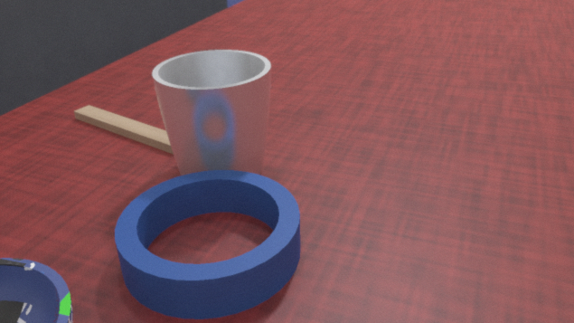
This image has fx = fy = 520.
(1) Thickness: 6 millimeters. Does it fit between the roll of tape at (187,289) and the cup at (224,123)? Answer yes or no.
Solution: Yes.
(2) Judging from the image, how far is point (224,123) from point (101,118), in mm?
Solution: 169
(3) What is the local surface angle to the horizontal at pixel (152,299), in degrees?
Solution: 90
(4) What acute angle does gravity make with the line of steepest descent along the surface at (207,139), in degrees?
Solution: 7
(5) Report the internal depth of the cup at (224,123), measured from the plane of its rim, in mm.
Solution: 72
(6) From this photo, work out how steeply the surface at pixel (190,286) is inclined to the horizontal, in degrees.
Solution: 90
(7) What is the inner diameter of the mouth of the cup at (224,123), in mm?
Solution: 70
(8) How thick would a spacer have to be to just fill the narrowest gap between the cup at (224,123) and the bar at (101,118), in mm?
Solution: 13
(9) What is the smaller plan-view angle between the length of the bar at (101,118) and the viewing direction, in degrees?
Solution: 54
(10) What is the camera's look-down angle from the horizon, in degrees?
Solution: 30
